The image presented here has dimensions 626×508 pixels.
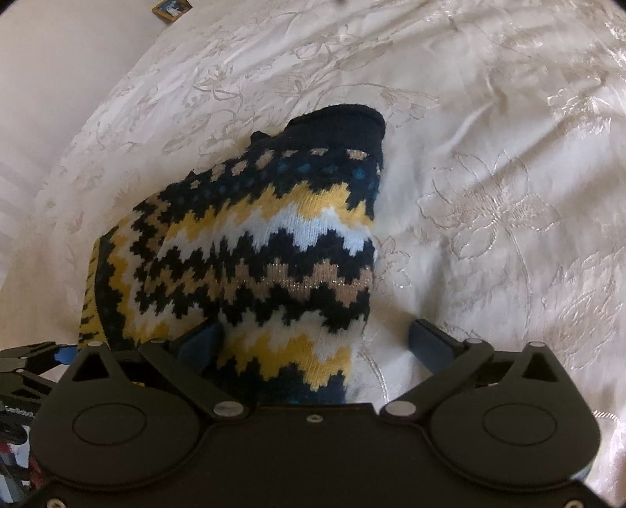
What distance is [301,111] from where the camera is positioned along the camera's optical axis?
0.654ft

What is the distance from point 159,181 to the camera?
0.788 feet

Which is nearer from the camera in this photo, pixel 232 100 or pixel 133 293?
pixel 133 293

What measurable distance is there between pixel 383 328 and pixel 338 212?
5.4 centimetres

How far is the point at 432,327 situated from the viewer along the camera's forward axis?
0.106 meters

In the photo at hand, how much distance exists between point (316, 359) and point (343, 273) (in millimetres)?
38

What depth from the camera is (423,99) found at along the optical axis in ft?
0.528

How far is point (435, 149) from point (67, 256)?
0.436m

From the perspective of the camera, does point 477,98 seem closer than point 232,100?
Yes

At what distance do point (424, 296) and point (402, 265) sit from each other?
0.018m

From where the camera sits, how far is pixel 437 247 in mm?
126

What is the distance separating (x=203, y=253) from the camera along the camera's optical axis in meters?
0.148

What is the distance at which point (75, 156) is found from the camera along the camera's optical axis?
1.445 ft

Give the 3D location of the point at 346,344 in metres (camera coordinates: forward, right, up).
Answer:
(0.118, 0.012, -0.036)

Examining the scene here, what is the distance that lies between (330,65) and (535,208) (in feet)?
0.653

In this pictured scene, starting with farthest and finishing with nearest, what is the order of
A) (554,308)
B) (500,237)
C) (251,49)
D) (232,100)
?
(251,49) → (232,100) → (500,237) → (554,308)

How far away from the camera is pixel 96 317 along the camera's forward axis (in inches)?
6.41

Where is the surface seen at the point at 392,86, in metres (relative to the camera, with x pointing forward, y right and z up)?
(0.176, 0.053, 0.121)

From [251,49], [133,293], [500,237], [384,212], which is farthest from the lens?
[251,49]

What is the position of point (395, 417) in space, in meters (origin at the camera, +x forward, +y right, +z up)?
(0.054, 0.017, -0.034)

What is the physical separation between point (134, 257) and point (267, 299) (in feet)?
0.394

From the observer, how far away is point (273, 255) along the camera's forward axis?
12.2cm

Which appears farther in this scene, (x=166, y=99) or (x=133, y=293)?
(x=166, y=99)
